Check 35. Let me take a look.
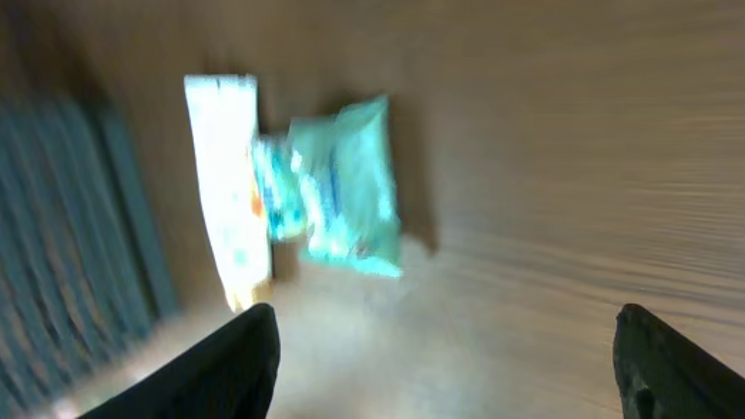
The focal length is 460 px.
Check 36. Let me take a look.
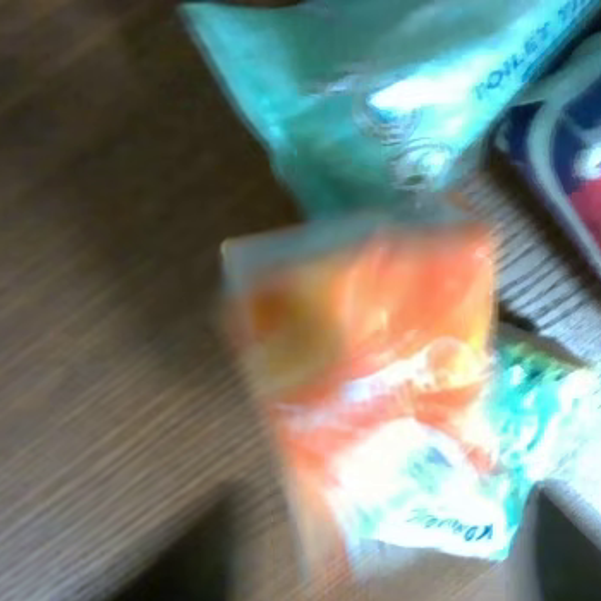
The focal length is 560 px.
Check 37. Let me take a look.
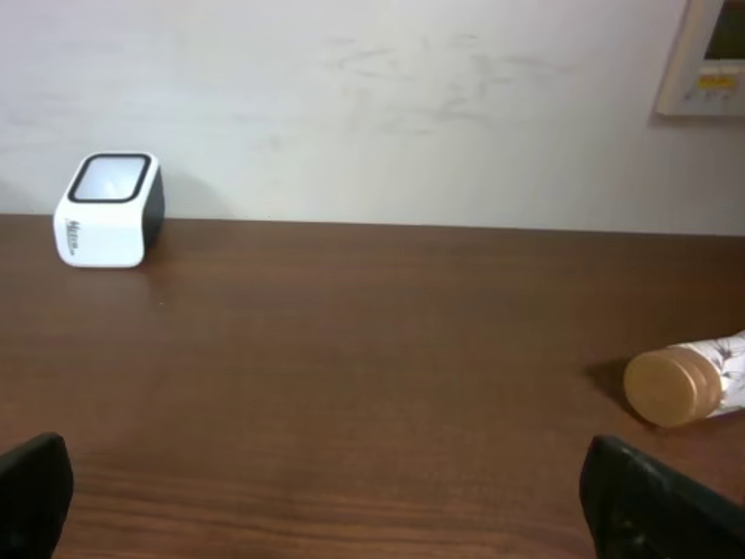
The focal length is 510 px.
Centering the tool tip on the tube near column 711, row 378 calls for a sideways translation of 0.244 m right.
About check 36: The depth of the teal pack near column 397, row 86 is 0.117 m.
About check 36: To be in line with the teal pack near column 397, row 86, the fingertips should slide 0.005 m right.
